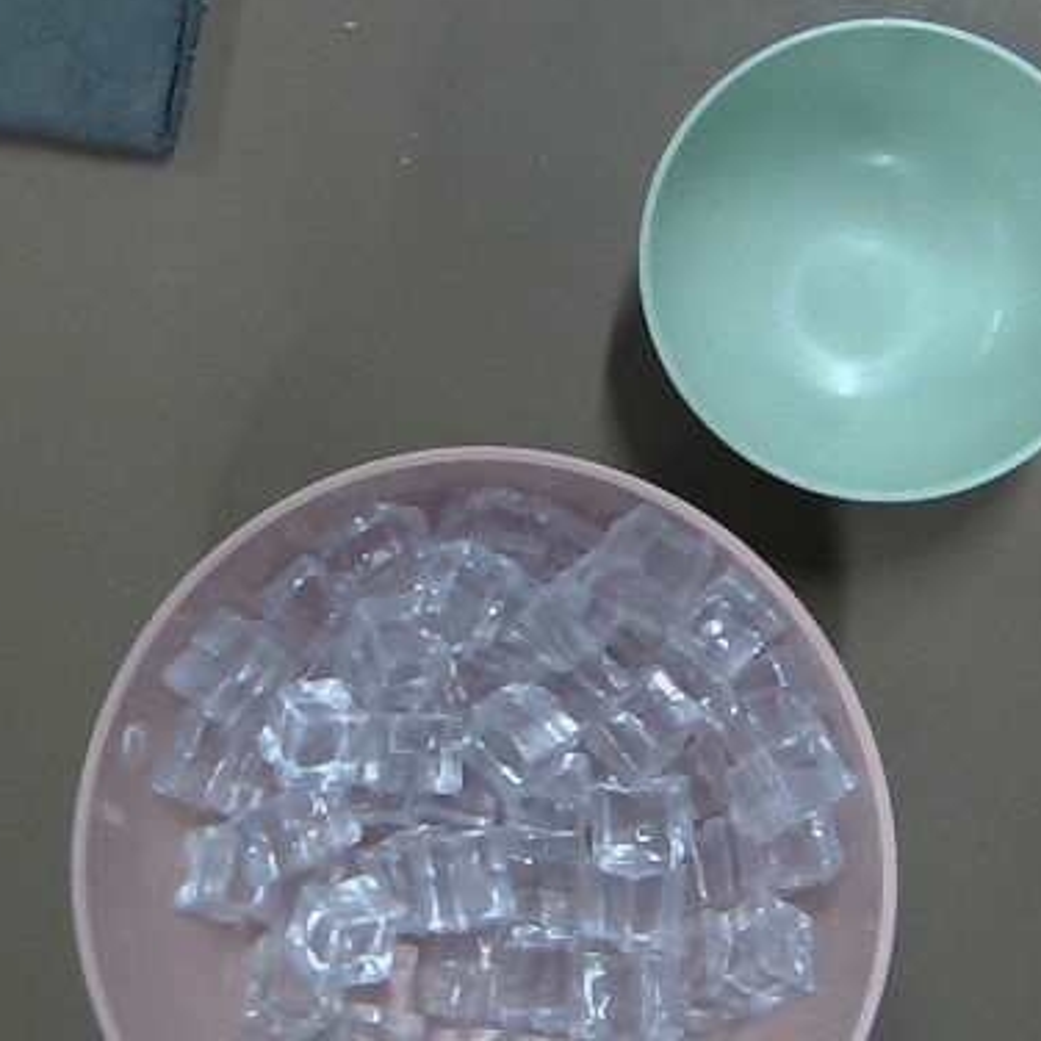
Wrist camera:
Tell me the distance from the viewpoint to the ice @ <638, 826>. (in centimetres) 35.1 cm.
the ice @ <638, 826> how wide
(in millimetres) 29 mm.
